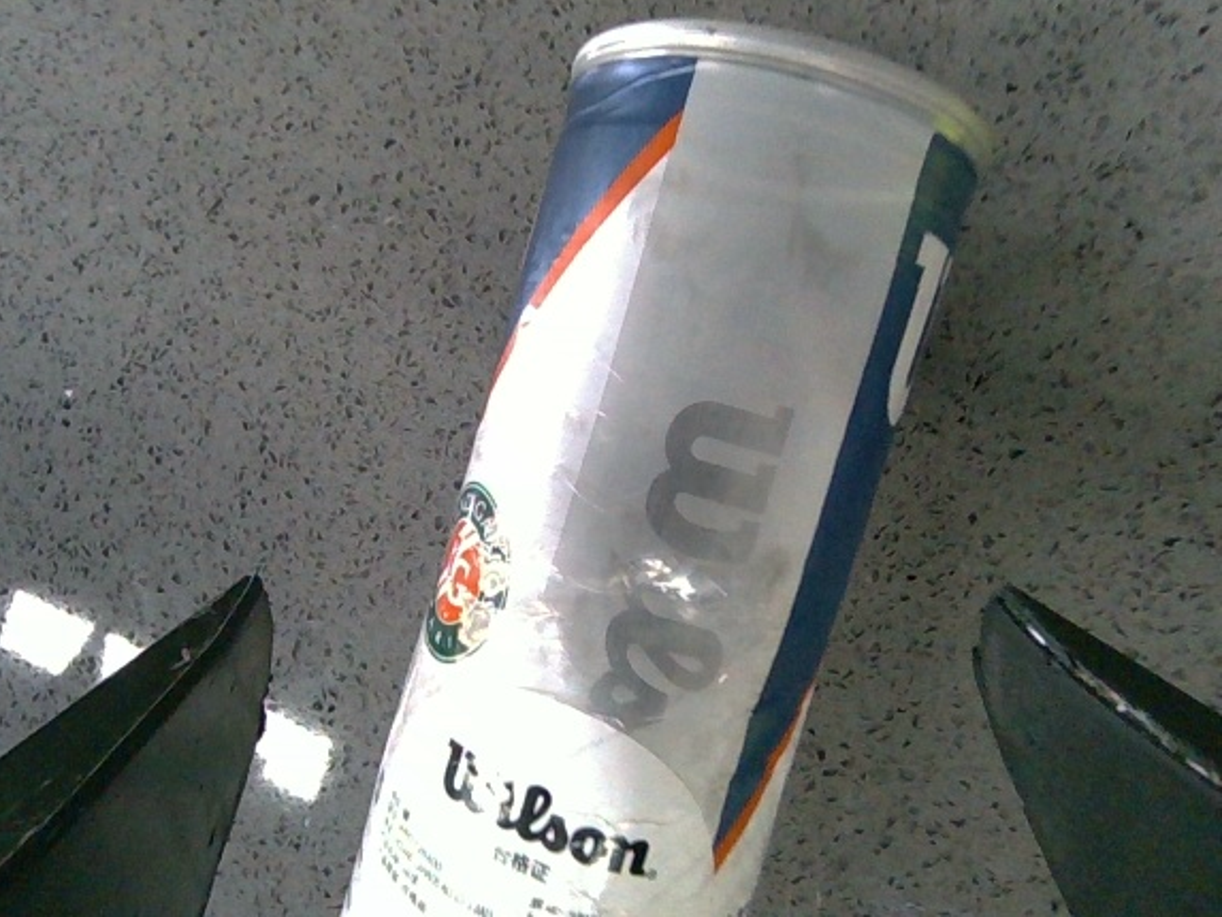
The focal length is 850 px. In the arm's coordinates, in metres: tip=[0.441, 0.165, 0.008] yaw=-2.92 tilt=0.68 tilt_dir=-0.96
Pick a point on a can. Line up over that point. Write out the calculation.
Can: pixel (760, 190)
Where the gripper would land: (636, 589)
Offset right in the image ≈ 0.018 m
Offset up in the image ≈ 0.055 m
Image right, in the arm's axes = (cos(yaw), sin(yaw)) = (cos(-2.92), sin(-2.92)) = (-0.976, -0.220)
Image up, in the arm's axes = (-sin(yaw), cos(yaw)) = (0.220, -0.976)
Move = offset right · image right + offset up · image up = 0.018 · (-0.976, -0.220) + 0.055 · (0.220, -0.976) = (-0.005, -0.058) m
Target = tip + move = (0.441, 0.165) + (-0.005, -0.058) = (0.436, 0.107) m
Distance to move = √((-0.005)² + (-0.058)²) = 0.058 m
Lined up already (within 0.02 m)? 0.058 ≥ 0.02, so no
